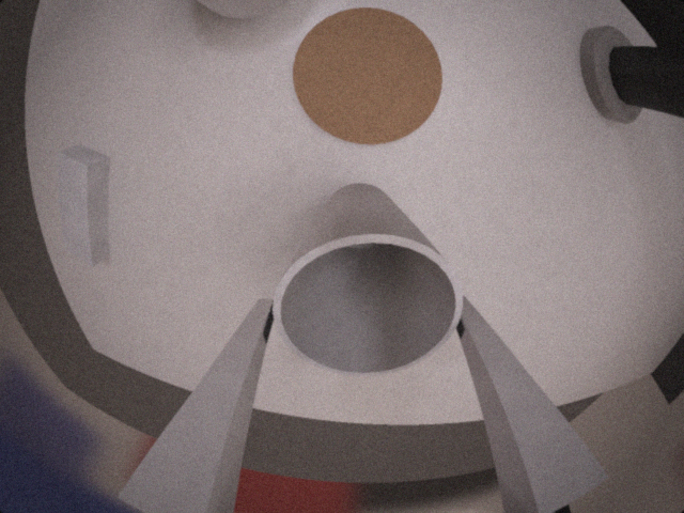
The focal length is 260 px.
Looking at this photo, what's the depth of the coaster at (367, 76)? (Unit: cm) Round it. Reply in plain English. 14 centimeters or so.
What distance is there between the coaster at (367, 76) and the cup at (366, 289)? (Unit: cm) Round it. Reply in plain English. Looks like 13 centimeters.
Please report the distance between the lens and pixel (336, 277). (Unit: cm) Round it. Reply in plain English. Maybe 16 centimeters.
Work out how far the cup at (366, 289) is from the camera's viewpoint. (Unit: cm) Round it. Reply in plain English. 16 centimeters or so.
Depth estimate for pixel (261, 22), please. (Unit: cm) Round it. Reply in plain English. Somewhere near 12 centimeters.
